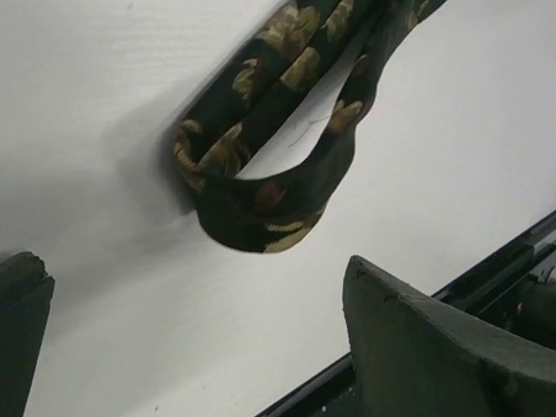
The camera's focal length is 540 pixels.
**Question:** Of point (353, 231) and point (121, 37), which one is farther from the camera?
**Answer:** point (353, 231)

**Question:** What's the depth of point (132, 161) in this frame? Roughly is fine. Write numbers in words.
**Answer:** sixteen centimetres

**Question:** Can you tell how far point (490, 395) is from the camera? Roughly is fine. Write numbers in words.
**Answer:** seven centimetres

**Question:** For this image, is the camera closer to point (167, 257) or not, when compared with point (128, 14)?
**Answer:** no

